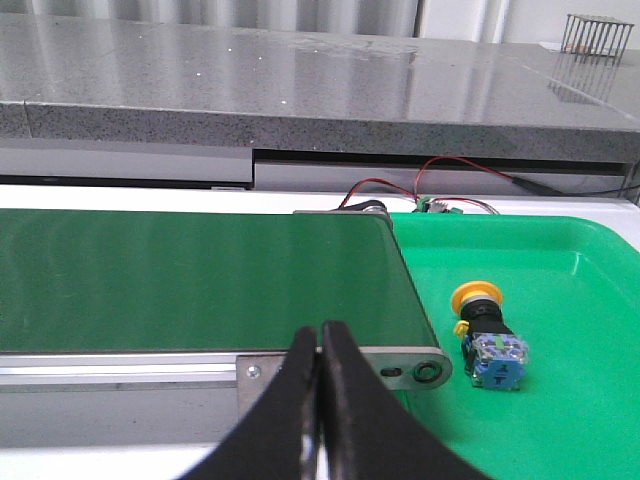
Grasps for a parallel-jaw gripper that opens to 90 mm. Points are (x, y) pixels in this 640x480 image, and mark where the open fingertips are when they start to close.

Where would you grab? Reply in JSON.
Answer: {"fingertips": [[447, 303], [522, 390]]}

